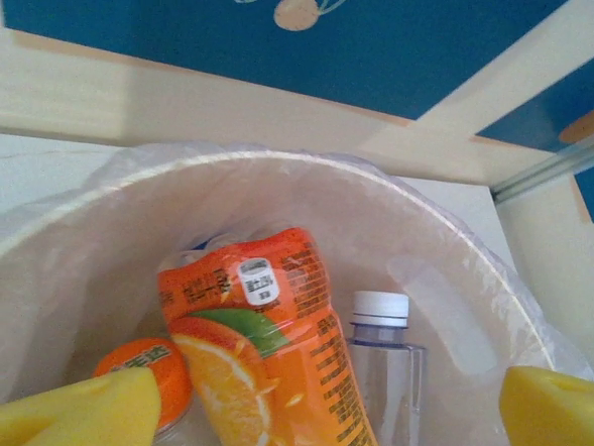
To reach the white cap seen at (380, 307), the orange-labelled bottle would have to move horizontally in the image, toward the right.
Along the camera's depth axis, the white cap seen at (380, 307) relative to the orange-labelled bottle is farther.
